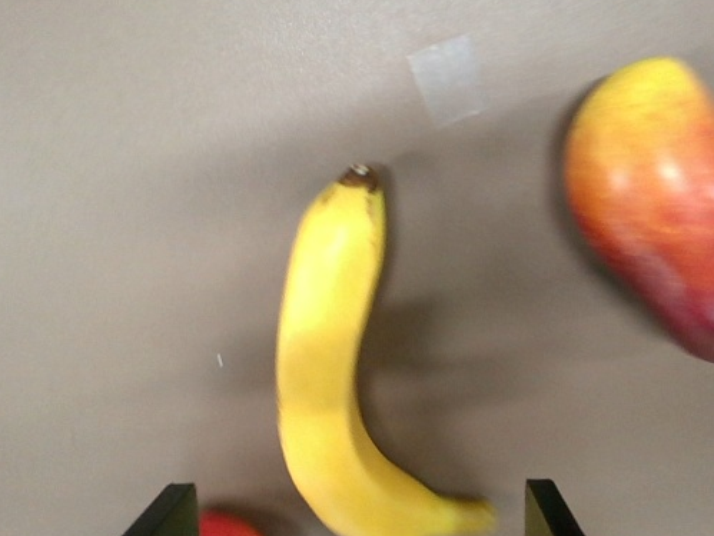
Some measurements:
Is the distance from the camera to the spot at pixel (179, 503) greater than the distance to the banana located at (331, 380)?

nope

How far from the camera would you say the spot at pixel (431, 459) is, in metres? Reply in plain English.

The depth of the spot at pixel (431, 459) is 0.269m.

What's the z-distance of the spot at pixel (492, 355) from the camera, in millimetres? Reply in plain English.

The camera sees the spot at pixel (492, 355) at a depth of 248mm.

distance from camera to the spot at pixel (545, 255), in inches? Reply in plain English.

Measured from the camera, the spot at pixel (545, 255) is 9.1in away.

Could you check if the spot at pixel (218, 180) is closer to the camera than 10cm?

nope

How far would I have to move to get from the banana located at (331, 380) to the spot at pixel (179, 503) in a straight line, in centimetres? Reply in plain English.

A string stretched from the banana located at (331, 380) to the spot at pixel (179, 503) would measure 9.1cm.

